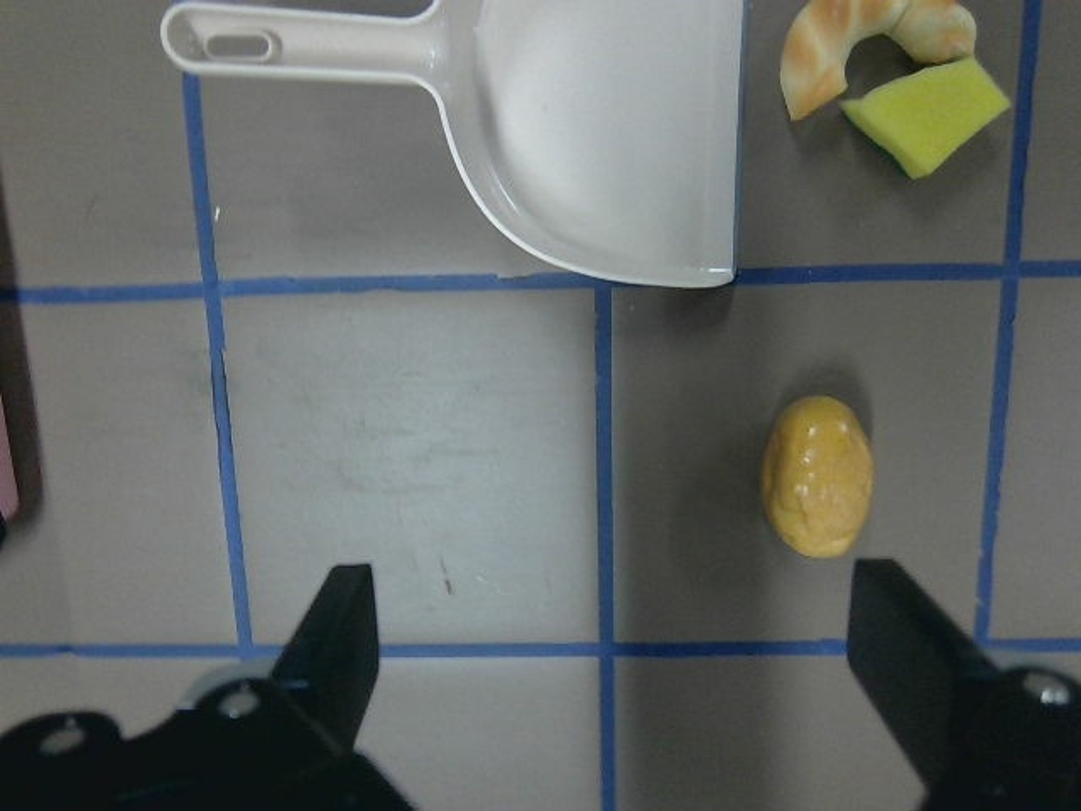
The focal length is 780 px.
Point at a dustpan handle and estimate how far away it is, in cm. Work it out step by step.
Pixel: (211, 41)
Endpoints: (164, 45), (443, 42)
Apparent span = sqrt((443 - 164)^2 + (45 - 42)^2) = 279 px
Actual span ≈ 13.3 cm
Depth = focal length * actual span / apparent span = 780 * 13.3 / 279 = 37.2 cm
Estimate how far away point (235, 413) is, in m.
0.496
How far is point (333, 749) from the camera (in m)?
0.090
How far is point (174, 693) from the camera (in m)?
0.508
